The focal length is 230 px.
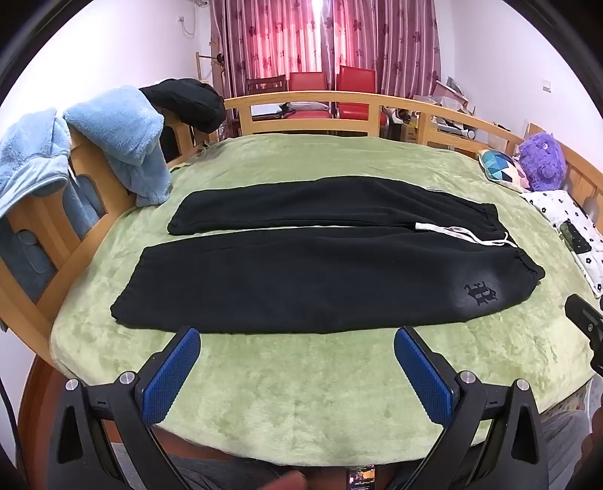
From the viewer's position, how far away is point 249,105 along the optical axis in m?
0.971

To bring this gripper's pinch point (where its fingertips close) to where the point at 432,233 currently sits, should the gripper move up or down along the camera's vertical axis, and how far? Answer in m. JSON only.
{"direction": "up", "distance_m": 0.096}

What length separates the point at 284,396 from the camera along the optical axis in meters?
0.257

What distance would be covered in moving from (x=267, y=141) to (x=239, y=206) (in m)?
0.632

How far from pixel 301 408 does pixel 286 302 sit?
165 mm

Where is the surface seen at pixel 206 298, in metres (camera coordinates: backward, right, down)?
(-0.367, -0.152, 0.061)

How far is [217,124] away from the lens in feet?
2.717

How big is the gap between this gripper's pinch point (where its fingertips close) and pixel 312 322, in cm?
20.9

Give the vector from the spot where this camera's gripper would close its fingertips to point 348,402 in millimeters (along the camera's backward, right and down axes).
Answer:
(-115, 63, 138)

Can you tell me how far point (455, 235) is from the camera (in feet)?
1.457

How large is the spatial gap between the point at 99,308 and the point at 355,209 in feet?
2.020

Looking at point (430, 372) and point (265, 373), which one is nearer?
point (430, 372)

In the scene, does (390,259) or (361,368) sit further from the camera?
(390,259)

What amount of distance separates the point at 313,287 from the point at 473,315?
29.0 centimetres

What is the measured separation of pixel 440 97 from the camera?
56.27 inches

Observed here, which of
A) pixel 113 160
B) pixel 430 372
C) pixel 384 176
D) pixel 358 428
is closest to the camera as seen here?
pixel 430 372

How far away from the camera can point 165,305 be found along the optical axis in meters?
0.354

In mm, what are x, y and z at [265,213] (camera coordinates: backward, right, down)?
(-537, -75, -114)

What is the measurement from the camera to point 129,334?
31.3cm

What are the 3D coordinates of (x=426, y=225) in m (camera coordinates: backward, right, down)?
(-0.447, 0.280, -0.079)

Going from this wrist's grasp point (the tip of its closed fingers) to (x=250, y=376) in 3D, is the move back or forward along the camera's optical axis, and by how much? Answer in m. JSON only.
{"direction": "forward", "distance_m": 0.146}

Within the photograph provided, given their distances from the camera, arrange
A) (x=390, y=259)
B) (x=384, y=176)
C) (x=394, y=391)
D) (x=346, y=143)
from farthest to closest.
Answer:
(x=346, y=143)
(x=384, y=176)
(x=390, y=259)
(x=394, y=391)

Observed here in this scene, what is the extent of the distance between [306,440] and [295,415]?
3.5 cm

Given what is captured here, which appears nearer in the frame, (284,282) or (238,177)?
(284,282)

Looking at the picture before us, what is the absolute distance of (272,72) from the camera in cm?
177.0

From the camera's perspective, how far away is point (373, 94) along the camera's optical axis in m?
0.865

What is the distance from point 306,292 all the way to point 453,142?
4.045ft
